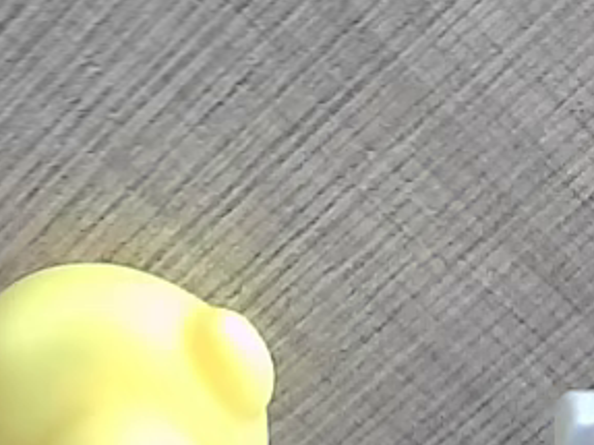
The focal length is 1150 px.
What's the z-distance of the spot at 133,129 from the camera? No need to be exact. Say it as you would aloud.
One hundred two millimetres.

Say whether the spot at 437,350 is located less than 70 millimetres from the camera that shot this.
No.

Tell me the distance from the viewpoint to the spot at 150,46. No need to be exact. Say it as you would aloud.
Ninety-nine millimetres.

Depth reading at the spot at 135,367? No need to be exact. Say it as you would aloud.
Ninety-eight millimetres.

How far are the spot at 135,367 and the spot at 226,203 from each other? No need to be exact. Say it as you would aloud.
Eighteen millimetres.

Tell me the distance between the camera and the spot at 286,319. No need to be exact. Say it as you would aloud.
One hundred twelve millimetres.

What's the distance from my viewpoint to the spot at 226,203? No need to be exact. Say it as you would aloud.
One hundred six millimetres.

